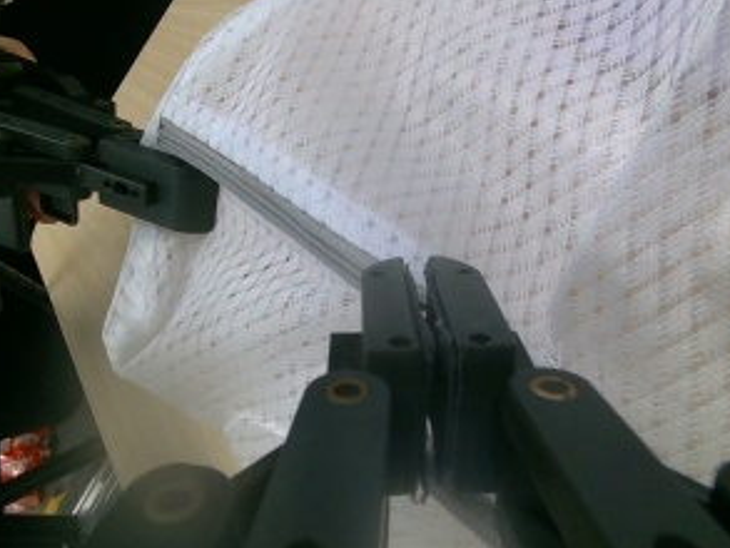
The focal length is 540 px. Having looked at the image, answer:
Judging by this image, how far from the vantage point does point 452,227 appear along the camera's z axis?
160 mm

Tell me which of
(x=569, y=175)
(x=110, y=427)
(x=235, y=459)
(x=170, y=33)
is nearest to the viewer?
(x=569, y=175)

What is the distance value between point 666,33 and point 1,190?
0.652 ft

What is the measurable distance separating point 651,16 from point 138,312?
0.576ft

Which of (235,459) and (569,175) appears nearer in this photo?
(569,175)

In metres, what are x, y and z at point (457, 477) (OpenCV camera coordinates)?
(0.014, 0.030, 0.080)

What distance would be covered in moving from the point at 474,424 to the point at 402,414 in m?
0.01

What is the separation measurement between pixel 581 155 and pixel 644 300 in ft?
0.15

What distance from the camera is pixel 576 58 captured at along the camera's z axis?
0.507ft

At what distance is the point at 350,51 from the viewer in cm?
17.1

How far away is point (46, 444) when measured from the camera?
4.697ft

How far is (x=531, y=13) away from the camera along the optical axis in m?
0.17

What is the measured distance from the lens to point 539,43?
0.16 m

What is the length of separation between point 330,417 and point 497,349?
0.085 feet

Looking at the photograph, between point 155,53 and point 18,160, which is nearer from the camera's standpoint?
point 18,160

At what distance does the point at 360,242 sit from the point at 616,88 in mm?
82

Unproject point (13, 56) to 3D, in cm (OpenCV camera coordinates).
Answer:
(-13.3, -8.3, 20.4)

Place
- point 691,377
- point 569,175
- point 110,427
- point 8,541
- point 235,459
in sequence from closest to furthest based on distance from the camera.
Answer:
point 691,377 < point 569,175 < point 235,459 < point 110,427 < point 8,541

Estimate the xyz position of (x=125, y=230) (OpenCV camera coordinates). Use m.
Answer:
(-0.141, -0.026, 0.320)

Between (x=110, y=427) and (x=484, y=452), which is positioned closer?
(x=484, y=452)

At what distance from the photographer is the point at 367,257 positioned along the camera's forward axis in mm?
142

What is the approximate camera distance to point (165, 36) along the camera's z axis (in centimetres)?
39.4

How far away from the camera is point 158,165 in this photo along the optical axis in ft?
0.55
